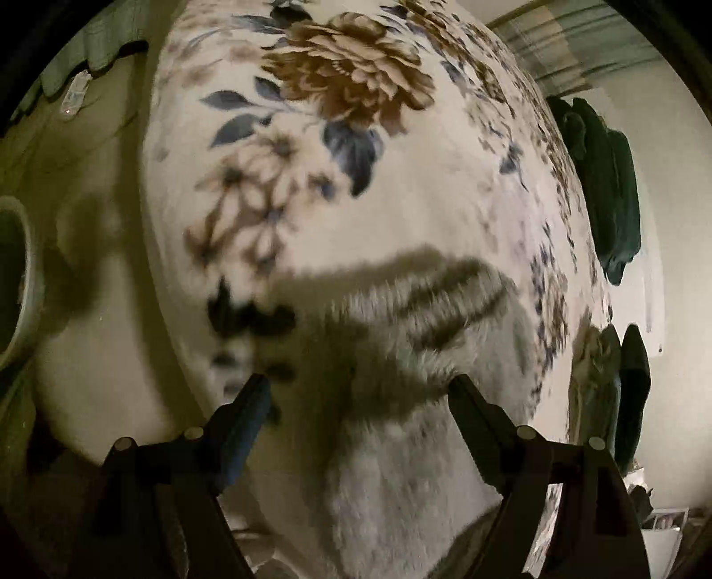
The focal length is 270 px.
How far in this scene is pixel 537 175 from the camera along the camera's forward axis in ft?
1.214

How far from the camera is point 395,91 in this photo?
180 millimetres

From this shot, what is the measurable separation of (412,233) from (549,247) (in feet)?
1.020

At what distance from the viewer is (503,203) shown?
260 millimetres

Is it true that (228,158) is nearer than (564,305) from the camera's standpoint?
Yes

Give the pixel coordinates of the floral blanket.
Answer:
(356, 156)

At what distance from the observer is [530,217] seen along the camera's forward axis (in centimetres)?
30.7

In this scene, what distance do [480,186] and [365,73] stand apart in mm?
153

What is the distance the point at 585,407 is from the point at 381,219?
0.551 metres

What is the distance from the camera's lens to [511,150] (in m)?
0.310

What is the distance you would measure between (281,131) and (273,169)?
0.086 feet

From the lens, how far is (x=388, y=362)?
0.129 m

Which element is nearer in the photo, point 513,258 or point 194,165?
point 194,165

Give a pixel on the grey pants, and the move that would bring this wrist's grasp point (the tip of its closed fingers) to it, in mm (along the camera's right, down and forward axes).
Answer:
[400,401], offset (19, 13, -3)

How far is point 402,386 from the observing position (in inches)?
5.05

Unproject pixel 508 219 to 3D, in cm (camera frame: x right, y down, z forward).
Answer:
(16.4, -9.5, 26.2)

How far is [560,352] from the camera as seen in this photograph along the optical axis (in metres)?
0.342

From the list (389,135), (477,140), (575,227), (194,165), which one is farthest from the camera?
(575,227)

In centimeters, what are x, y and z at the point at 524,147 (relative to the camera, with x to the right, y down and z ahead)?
(28.7, -27.7, 35.8)
